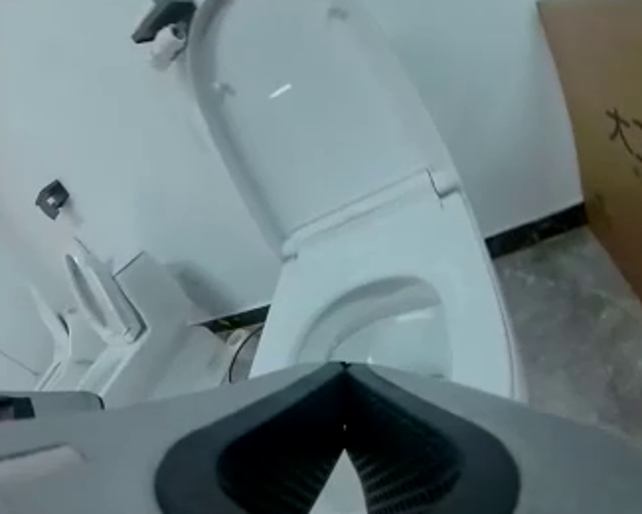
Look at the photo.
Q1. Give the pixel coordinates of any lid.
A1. column 301, row 95

